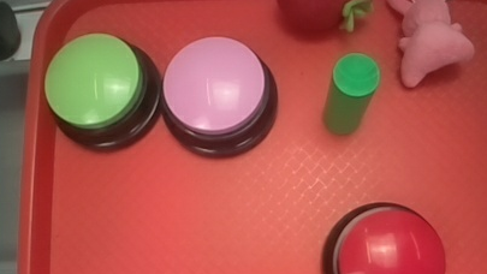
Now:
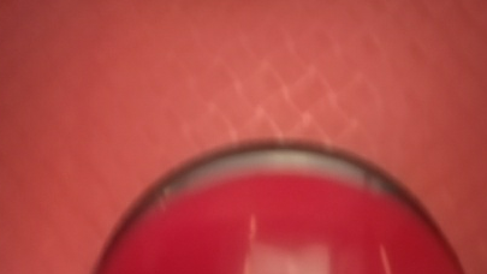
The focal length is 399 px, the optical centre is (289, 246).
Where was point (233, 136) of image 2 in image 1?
[356, 202]
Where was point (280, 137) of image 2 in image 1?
[371, 201]
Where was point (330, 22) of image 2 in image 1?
[382, 161]
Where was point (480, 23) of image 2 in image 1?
[432, 152]
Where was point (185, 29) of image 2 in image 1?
[336, 170]
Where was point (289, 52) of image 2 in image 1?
[370, 173]
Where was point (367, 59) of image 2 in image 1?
[396, 171]
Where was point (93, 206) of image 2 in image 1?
[314, 230]
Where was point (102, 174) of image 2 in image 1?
[316, 220]
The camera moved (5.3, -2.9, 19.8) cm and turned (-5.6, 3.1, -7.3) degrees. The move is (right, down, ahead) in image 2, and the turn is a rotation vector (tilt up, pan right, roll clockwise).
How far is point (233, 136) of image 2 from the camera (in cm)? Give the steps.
In image 1: (356, 202)
Lens distortion: small
Corrected for the turn = (356, 202) rotated by (5.6, -3.1, 7.3) degrees = (342, 170)
Disparity in x = 342 − 233 = 109 px
Pixels from centre = 342 − 289 = 53 px
Depth = (focal length × move right − pixels from centre × move ahead) / disparity = (399 × 5.3 − 53 × 19.8) / 109 = (2114.7 − 1049.4) / 109 = 1065.3 / 109 = 9.8 cm
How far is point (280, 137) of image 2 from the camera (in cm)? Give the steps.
In image 1: (371, 201)
Lens distortion: small
Corrected for the turn = (371, 201) rotated by (5.6, -3.1, 7.3) degrees = (357, 171)
Disparity in x = 357 − 280 = 77 px
Pixels from centre = 357 − 289 = 68 px
Depth = (focal length × move right − pixels from centre × move ahead) / disparity = (399 × 5.3 − 68 × 19.8) / 77 = (2114.7 − 1346.4) / 77 = 768.3 / 77 = 10.0 cm
